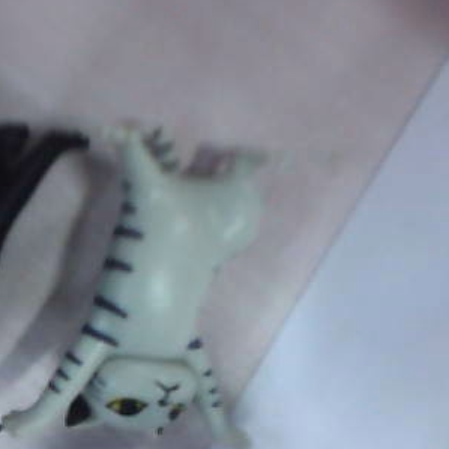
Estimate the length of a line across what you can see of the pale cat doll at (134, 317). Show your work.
Physical span ~ 5.1 cm
Endpoints: (127, 429), (148, 135)
Apparent span = sqrt((148 - 127)**2 + (429 - 135)**2) = 295 px
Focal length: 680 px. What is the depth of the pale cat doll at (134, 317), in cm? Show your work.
Depth = focal length * physical span / apparent span = 680 * 5.1 / 295 = 11.8 cm
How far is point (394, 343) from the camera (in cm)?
12.6
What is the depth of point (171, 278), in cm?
11.3
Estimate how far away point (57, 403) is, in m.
0.114
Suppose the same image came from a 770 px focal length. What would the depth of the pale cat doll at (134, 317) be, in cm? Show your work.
Depth = focal length * physical span / apparent span = 770 * 5.1 / 295 = 13.3 cm
